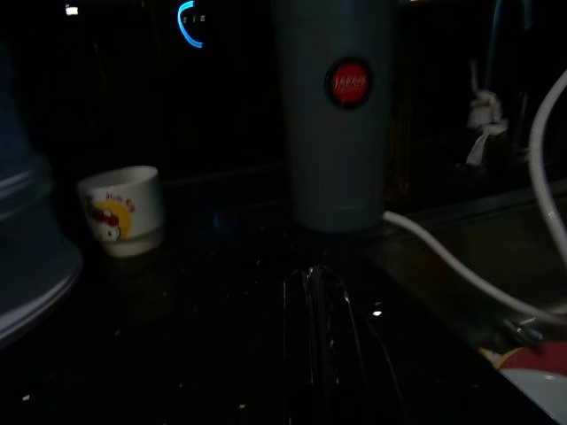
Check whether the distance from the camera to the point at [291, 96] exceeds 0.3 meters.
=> yes
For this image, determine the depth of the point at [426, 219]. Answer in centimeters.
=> approximately 44.1 centimeters
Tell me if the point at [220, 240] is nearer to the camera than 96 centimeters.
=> yes
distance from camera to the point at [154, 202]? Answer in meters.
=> approximately 0.375 meters
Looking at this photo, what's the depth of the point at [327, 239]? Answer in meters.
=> approximately 0.380 meters
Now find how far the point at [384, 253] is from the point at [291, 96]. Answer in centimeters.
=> approximately 20.1 centimeters
